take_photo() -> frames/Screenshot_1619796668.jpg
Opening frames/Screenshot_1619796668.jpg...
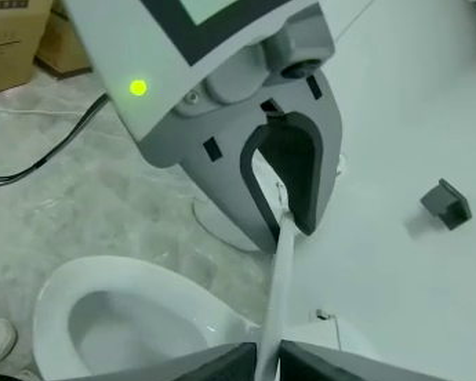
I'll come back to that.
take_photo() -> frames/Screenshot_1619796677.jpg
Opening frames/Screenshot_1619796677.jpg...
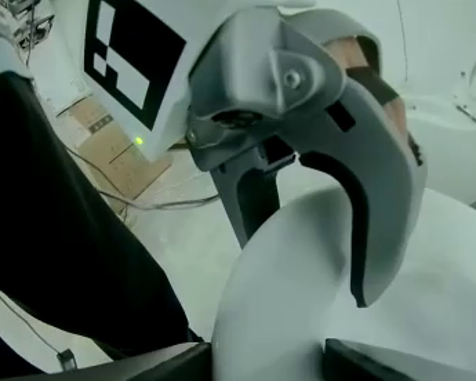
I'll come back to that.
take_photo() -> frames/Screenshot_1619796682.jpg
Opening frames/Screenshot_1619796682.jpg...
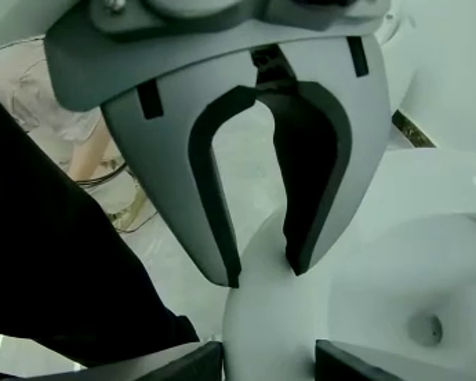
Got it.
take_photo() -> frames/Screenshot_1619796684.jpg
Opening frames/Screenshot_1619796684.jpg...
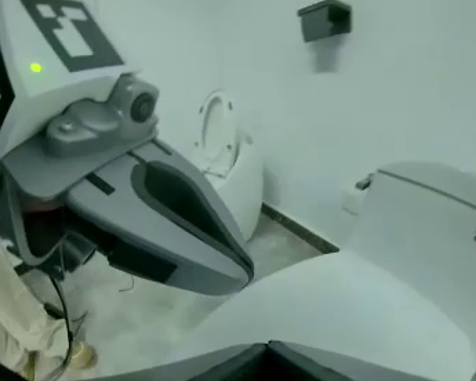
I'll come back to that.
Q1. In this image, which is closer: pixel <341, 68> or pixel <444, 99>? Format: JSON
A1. {"result": "pixel <444, 99>"}

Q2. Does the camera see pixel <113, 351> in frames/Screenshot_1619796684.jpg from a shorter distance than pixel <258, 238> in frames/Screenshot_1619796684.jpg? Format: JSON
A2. {"result": true}

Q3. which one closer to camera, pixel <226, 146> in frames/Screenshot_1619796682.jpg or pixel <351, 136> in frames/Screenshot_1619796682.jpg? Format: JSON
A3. {"result": "pixel <351, 136> in frames/Screenshot_1619796682.jpg"}

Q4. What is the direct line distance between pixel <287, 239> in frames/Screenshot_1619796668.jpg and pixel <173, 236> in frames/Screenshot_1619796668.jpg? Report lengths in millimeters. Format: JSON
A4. {"result_mm": 981}

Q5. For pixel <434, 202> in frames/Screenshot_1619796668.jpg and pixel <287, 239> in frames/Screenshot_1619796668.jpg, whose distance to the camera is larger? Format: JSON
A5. {"result": "pixel <434, 202> in frames/Screenshot_1619796668.jpg"}

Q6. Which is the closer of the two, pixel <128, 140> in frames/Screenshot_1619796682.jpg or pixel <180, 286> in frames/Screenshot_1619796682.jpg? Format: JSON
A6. {"result": "pixel <128, 140> in frames/Screenshot_1619796682.jpg"}

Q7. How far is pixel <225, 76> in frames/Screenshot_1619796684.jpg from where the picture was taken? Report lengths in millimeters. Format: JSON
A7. {"result_mm": 1494}

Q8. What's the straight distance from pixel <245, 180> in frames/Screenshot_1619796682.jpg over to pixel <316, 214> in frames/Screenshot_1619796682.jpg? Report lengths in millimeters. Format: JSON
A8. {"result_mm": 722}

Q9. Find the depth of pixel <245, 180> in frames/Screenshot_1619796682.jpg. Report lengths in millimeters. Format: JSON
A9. {"result_mm": 826}

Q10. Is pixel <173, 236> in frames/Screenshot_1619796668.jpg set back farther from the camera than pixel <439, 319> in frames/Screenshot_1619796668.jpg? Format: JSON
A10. {"result": true}

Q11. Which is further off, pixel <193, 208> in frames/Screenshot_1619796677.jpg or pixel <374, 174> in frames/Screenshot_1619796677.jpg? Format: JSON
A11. {"result": "pixel <193, 208> in frames/Screenshot_1619796677.jpg"}

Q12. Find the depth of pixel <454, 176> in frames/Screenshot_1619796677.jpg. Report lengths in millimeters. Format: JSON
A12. {"result_mm": 573}

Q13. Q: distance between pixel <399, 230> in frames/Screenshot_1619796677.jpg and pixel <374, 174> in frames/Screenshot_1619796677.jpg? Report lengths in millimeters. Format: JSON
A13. {"result_mm": 32}

